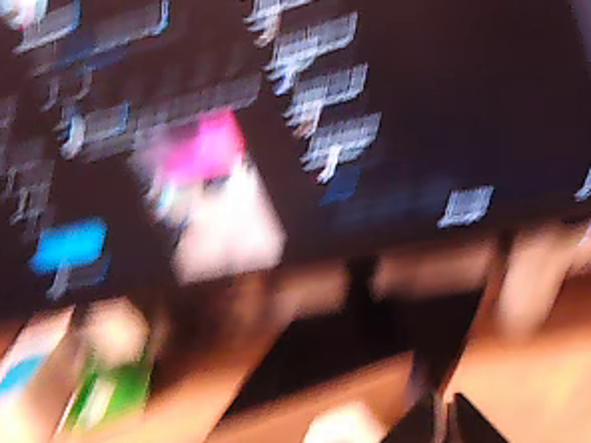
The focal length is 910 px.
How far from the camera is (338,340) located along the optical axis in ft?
2.37

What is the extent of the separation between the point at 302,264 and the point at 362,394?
0.18m

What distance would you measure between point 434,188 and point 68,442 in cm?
41.9

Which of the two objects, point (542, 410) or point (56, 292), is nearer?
point (542, 410)

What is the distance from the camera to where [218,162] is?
0.59 meters

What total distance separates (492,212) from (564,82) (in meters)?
0.09

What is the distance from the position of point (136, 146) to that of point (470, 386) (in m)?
0.27

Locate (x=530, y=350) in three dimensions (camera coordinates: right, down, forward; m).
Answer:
(0.157, 0.087, 0.595)

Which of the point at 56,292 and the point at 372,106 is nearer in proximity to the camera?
the point at 372,106

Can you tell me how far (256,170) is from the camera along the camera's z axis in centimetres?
57.9

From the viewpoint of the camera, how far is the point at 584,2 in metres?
0.44

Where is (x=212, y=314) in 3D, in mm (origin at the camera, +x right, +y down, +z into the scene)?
(-73, 83, 832)

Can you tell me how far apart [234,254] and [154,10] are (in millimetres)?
163

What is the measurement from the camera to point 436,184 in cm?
52.1

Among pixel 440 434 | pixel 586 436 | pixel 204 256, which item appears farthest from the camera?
pixel 204 256

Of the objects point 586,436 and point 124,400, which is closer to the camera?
point 586,436

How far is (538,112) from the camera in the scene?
1.550 feet

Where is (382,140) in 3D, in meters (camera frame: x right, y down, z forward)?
(0.050, -0.047, 0.527)

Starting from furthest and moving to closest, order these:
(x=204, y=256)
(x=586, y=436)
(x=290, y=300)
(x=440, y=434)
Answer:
(x=290, y=300) > (x=204, y=256) > (x=586, y=436) > (x=440, y=434)

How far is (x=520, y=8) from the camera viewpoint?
0.45 m

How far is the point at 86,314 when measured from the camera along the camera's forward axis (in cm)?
71.0

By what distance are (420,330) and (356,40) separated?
0.26 m

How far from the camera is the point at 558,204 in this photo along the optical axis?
0.49 m
